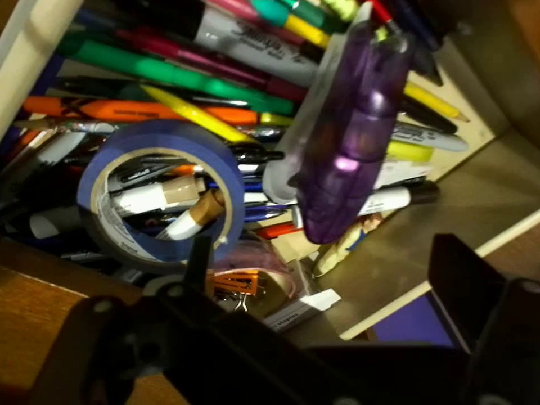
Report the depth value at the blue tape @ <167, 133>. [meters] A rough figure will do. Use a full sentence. The depth of the blue tape @ <167, 133> is 0.20 m.
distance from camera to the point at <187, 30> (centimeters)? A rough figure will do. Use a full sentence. The depth of the point at <187, 30> is 21 cm.
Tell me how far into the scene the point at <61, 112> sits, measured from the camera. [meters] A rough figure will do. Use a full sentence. The estimated depth of the point at <61, 112> from the camera is 0.22 m.
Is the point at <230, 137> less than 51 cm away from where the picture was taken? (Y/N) Y
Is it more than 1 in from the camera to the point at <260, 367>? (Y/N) Y
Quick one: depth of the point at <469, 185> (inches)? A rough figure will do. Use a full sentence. The camera is separated from the point at <469, 185> by 12 in.
